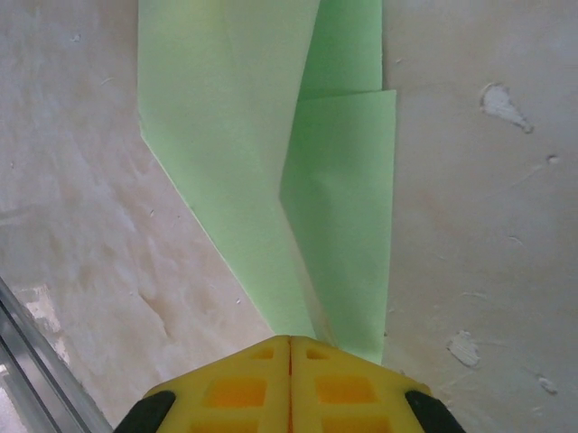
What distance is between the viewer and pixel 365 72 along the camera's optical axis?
88mm

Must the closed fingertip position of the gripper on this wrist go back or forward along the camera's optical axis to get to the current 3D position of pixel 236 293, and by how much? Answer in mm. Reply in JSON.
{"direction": "forward", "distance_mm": 29}

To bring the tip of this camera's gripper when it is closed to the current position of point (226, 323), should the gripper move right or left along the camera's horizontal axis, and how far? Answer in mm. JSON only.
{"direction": "left", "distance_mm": 23}

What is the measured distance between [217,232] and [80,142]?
9.9 cm

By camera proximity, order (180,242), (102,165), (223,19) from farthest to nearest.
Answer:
(102,165) → (180,242) → (223,19)

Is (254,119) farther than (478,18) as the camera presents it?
Yes

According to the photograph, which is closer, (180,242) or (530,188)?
(530,188)

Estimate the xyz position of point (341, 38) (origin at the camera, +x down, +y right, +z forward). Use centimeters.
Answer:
(-4.7, 1.3, 9.0)

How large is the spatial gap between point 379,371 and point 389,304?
2.3 cm

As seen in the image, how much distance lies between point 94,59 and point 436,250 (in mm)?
164

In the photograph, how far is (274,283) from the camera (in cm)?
11.2

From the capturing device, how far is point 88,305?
0.604ft

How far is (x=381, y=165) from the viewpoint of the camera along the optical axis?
0.290 ft

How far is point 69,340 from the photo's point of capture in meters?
0.202

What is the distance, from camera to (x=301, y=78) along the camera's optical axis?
98 mm

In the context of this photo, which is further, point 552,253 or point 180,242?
point 180,242

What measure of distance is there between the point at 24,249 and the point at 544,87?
0.273 metres

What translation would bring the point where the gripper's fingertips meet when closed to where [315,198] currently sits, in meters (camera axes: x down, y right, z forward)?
(-0.041, 0.007, 0.006)

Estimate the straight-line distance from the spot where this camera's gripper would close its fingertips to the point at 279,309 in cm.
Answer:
2.0

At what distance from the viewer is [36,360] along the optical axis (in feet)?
0.768

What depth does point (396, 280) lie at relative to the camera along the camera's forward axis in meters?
0.090

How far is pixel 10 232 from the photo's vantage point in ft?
0.775

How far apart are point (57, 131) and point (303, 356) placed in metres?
0.181

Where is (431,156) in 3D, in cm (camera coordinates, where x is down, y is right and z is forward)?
(-1.5, 3.3, 8.2)

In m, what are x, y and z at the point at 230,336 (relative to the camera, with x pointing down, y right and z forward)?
(0.041, -0.021, 0.126)

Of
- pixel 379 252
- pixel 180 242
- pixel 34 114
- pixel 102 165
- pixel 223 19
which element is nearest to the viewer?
pixel 379 252

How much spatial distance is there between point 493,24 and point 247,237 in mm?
85
